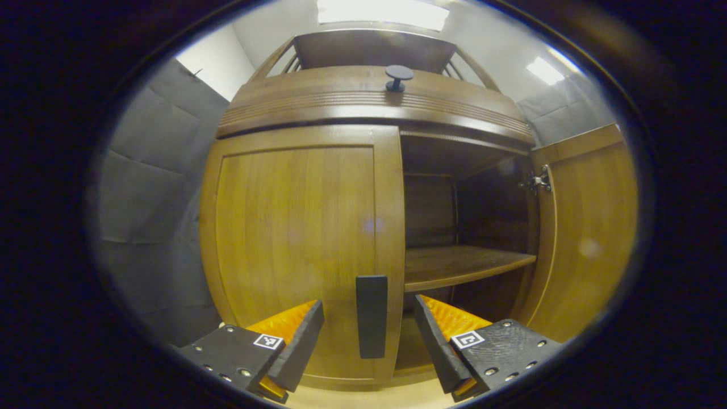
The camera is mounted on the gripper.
Relative to the camera, the spot at pixel (420, 84) sits at a depth of 7.7 in.
Looking through the camera, the spot at pixel (467, 107) is about 7.7 in away.
The spot at pixel (432, 93) lies at roughly 7.7 in from the camera.
Measured in 3D, the distance from the spot at pixel (420, 84) to the spot at pixel (484, 109) is 4.5 in.
The actual distance between the spot at pixel (467, 107) and the spot at pixel (432, 93) is close to 2.3 in.
In camera coordinates, the spot at pixel (449, 84) has a depth of 7.9 in.
